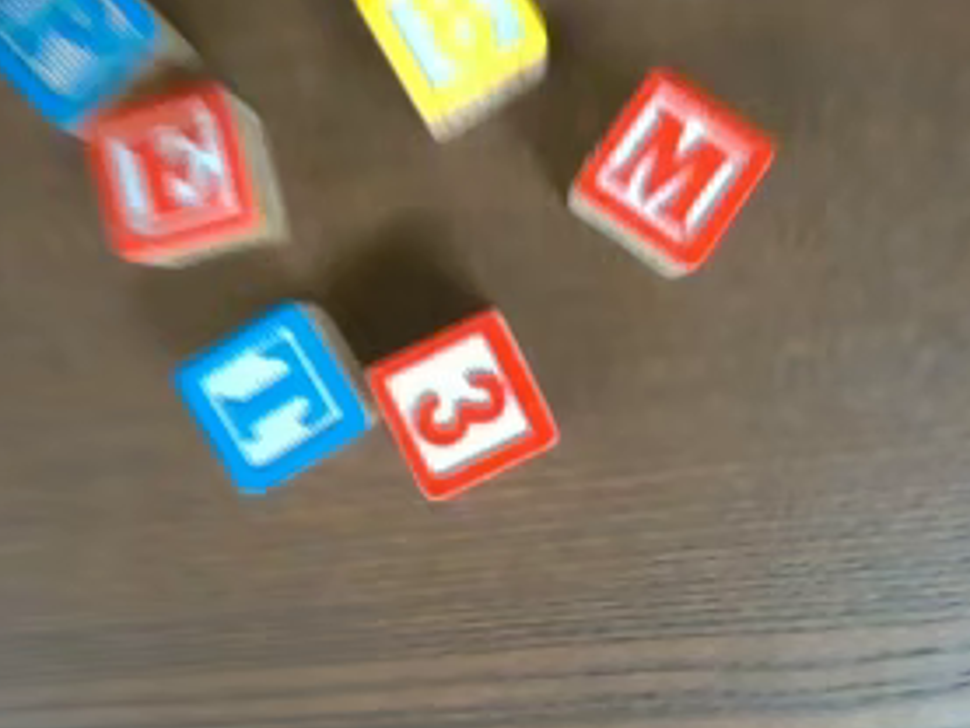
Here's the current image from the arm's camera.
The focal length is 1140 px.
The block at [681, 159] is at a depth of 22.9cm.
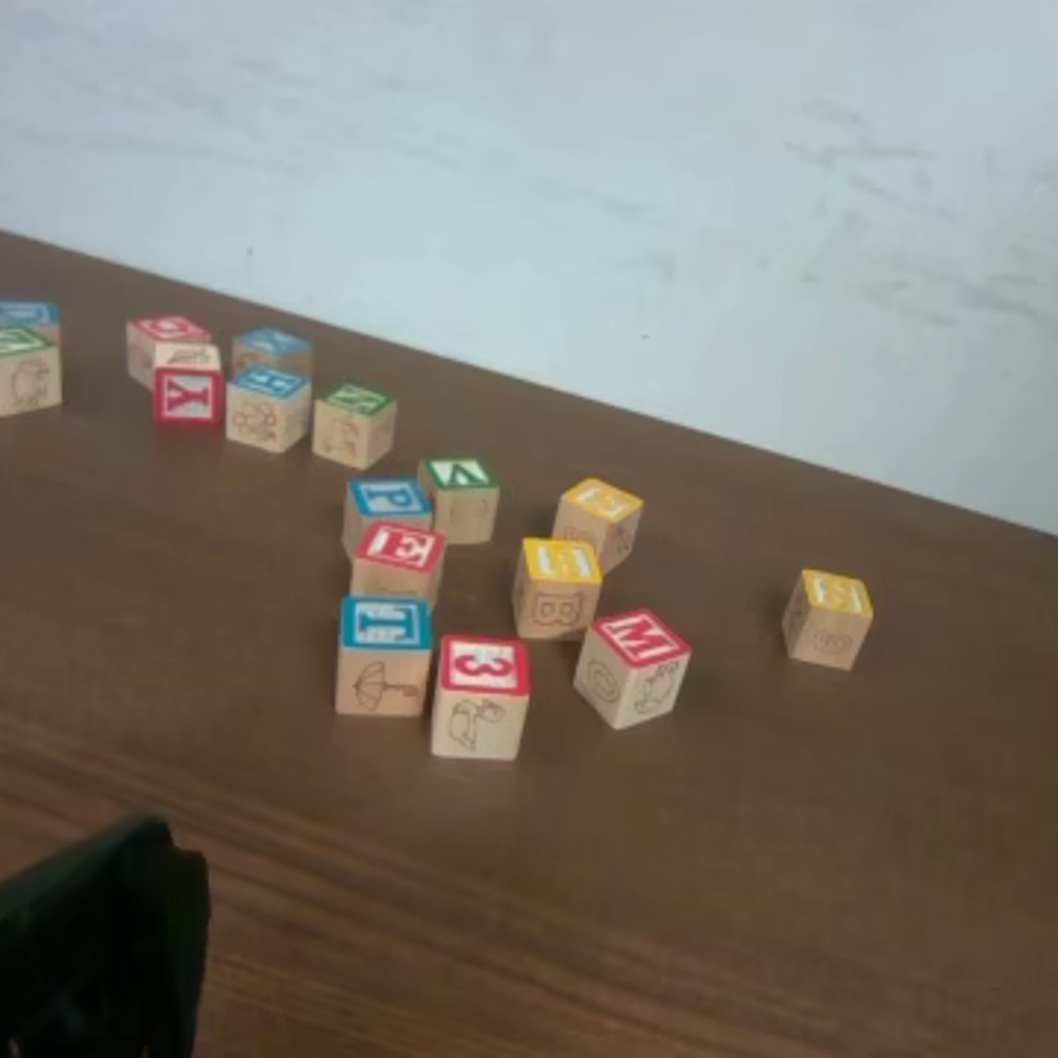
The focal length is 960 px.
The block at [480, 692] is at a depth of 32.2cm.
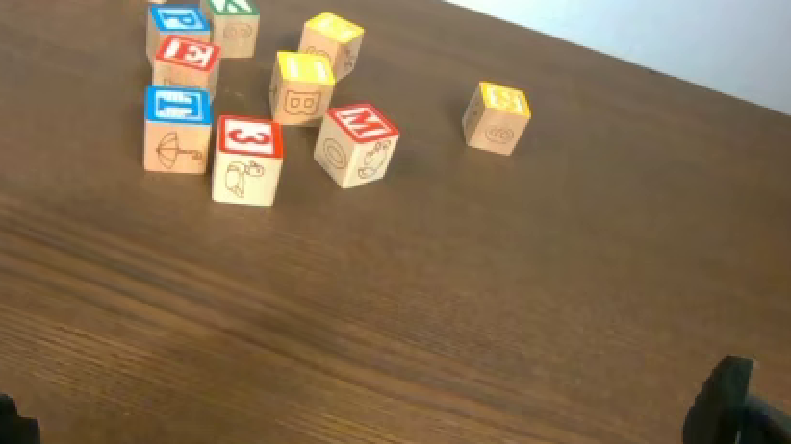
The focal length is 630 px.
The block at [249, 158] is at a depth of 29.0cm.
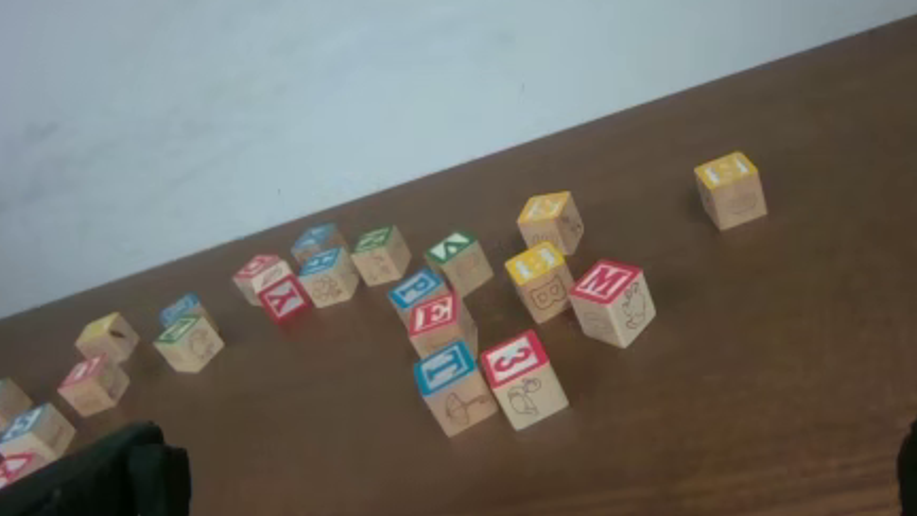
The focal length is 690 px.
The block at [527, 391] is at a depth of 33.4cm.
